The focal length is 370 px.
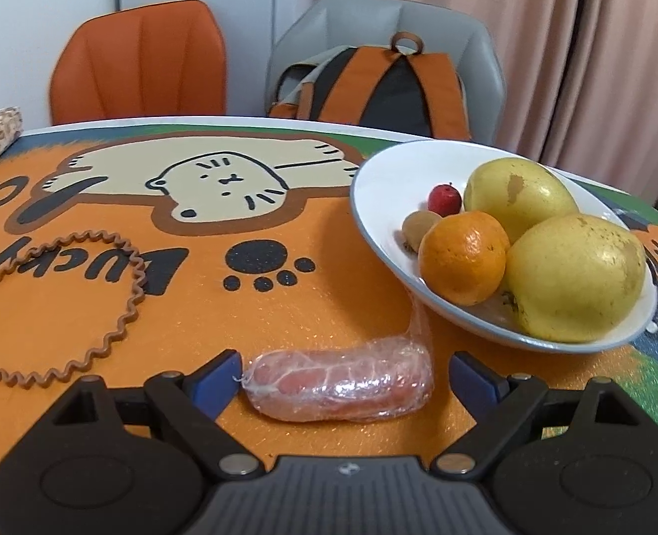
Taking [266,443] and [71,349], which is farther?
[71,349]

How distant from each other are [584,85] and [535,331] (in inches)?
60.31

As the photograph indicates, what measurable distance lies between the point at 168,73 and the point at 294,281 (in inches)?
33.71

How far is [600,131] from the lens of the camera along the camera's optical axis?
1190mm

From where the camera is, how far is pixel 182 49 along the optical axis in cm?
75.5

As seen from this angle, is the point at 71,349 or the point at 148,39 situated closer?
the point at 71,349

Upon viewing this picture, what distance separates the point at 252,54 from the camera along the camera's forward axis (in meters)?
0.853

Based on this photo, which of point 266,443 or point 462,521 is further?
point 266,443

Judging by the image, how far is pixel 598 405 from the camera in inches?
2.96

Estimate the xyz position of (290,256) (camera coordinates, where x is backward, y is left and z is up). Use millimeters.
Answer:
(-220, 23, 7)

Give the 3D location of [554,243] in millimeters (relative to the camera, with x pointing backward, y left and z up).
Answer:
(-135, -95, 10)

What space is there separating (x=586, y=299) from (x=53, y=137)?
0.577 metres

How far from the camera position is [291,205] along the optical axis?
0.262m

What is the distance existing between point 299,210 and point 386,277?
0.084m

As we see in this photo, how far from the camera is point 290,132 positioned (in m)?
0.364

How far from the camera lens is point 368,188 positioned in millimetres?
215

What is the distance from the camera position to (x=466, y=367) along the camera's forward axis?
0.395 feet

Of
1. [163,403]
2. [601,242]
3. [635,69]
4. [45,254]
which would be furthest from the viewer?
[635,69]

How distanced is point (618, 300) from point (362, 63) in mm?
611

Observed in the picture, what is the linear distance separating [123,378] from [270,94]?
655 millimetres

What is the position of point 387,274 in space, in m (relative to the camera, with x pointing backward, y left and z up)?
(-0.214, -0.034, -0.004)

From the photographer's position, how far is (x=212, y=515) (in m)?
0.046

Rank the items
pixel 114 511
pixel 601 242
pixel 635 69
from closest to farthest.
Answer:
1. pixel 114 511
2. pixel 601 242
3. pixel 635 69
